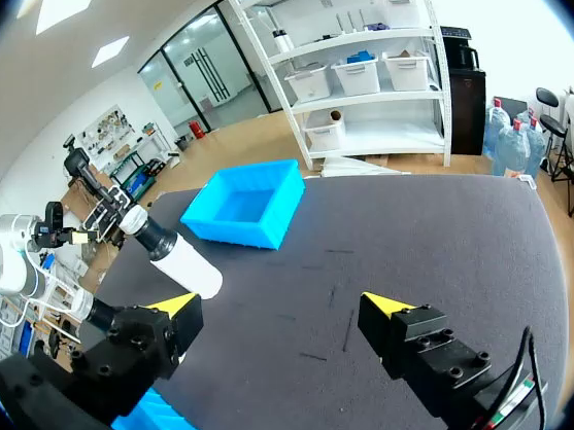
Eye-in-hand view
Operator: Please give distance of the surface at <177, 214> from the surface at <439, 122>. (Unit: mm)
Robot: 1809
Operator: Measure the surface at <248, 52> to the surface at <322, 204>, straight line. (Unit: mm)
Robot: 3465
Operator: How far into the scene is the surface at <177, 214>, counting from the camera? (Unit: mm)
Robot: 631
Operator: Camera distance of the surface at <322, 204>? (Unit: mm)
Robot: 407
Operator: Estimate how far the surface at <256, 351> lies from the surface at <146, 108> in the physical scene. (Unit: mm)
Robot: 5364
